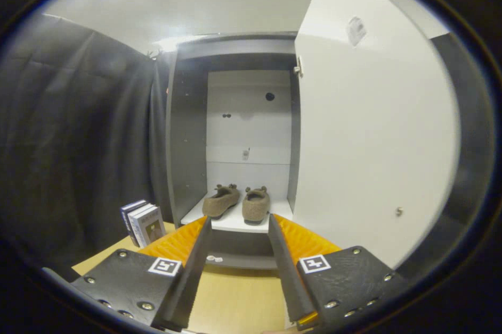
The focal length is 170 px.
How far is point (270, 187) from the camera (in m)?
0.722
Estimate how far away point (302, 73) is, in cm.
35.8
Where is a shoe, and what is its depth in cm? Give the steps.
Location: (252, 217)
Edges: (242, 205), (269, 205)
Apparent size = 269 - 242 = 27 px
True size ≈ 8.0 cm
Depth = focal length · true size / apparent size = 170 · 8.0 / 27 = 50.4 cm
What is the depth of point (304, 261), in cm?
6.6
